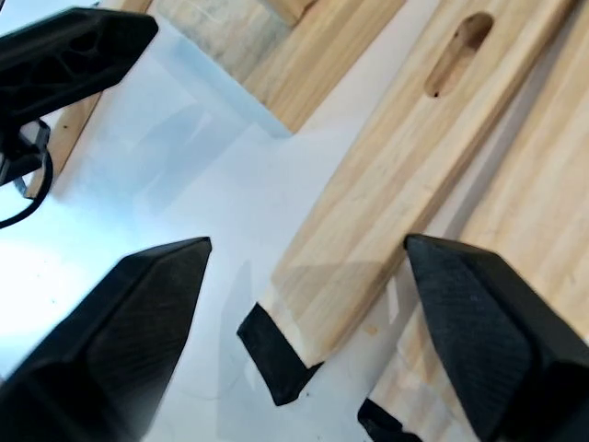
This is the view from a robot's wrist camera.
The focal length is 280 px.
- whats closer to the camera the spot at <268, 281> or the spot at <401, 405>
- the spot at <401, 405>
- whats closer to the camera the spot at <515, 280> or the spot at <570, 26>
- the spot at <515, 280>
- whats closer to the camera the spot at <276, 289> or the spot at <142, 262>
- the spot at <142, 262>
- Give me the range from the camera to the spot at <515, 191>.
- 9.1 cm
